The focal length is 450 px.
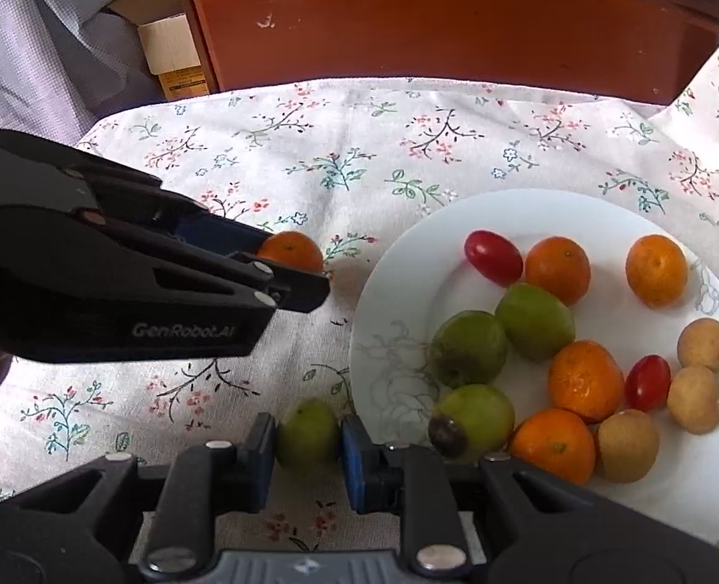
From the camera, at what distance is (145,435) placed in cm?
18.0

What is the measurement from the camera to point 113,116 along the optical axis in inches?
14.82

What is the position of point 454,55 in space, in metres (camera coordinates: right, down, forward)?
(0.079, -0.185, 0.322)

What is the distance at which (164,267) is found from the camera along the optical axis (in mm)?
110

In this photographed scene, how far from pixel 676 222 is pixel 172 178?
1.137ft

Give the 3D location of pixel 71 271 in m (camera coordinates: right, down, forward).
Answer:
(-0.062, -0.005, 0.086)

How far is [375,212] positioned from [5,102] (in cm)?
51.7

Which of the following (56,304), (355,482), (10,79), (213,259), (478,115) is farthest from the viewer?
(10,79)

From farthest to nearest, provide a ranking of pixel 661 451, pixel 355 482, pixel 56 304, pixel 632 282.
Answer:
1. pixel 632 282
2. pixel 661 451
3. pixel 355 482
4. pixel 56 304

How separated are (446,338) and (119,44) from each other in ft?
1.75

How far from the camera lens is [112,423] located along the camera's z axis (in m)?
0.18

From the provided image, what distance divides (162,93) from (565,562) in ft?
2.10

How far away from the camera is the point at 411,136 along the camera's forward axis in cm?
30.7

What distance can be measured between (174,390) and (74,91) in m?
0.46

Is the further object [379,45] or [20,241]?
[379,45]

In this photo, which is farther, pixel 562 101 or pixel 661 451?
pixel 562 101

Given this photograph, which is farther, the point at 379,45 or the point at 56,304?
the point at 379,45

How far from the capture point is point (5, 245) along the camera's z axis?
0.252 ft

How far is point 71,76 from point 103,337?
1.734 ft

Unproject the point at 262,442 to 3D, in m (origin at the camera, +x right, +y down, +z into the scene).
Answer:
(-0.023, 0.037, 0.107)

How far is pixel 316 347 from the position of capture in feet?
0.68

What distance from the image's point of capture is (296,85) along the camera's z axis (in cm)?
36.0

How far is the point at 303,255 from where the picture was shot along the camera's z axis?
7.69 inches
